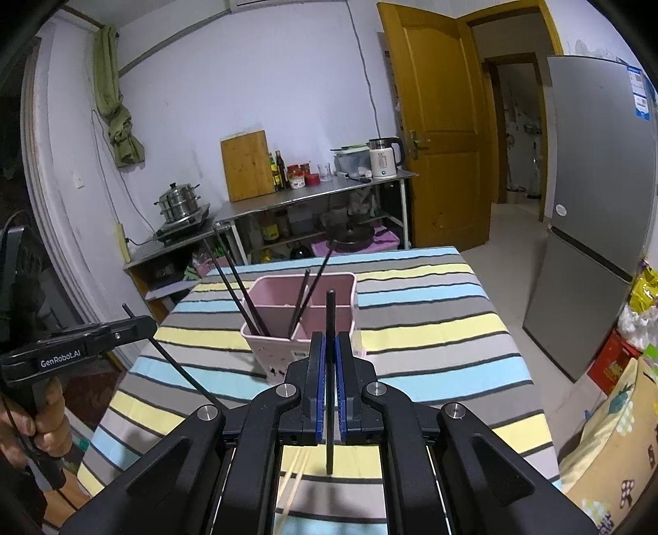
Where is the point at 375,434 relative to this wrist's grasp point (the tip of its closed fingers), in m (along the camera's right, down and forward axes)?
(0.013, 0.009, -0.067)

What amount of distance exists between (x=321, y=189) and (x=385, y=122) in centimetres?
83.4

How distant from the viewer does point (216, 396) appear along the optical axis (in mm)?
348

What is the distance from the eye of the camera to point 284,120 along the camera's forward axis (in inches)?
57.31

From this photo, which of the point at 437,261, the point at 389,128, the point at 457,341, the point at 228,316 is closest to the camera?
the point at 457,341

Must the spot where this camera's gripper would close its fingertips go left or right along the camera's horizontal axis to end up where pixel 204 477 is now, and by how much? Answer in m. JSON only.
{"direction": "left", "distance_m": 0.032}

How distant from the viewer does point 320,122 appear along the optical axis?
151.1cm

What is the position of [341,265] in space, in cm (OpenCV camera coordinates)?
(3.7, -2.7, 64.6)

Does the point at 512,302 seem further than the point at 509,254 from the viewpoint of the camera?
No

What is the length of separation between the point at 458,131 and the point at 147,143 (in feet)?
7.164

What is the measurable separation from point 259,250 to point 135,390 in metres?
1.368

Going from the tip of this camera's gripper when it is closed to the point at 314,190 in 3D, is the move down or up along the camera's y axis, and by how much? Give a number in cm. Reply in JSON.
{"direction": "up", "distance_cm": 52.8}

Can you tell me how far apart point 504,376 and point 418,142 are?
151.1 cm

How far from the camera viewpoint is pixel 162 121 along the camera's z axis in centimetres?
121.8

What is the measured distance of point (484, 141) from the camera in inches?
57.57

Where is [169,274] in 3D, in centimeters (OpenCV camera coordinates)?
(-99.6, -1.0, 138.2)

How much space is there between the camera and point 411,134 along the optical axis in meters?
1.345

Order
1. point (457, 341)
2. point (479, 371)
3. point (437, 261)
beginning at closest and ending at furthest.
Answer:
point (479, 371) → point (457, 341) → point (437, 261)

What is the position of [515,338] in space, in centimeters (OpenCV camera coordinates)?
(104.0, 34.0, 107.9)

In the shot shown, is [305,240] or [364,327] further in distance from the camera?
[305,240]

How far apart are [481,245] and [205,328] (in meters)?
2.218

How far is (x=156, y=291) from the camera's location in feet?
4.376

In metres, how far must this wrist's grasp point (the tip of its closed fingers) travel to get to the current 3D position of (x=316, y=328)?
0.200

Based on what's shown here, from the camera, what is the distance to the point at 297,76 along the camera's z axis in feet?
4.320

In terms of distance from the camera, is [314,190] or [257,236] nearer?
[314,190]

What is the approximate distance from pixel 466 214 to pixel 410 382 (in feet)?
6.032

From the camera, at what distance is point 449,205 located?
5.418ft
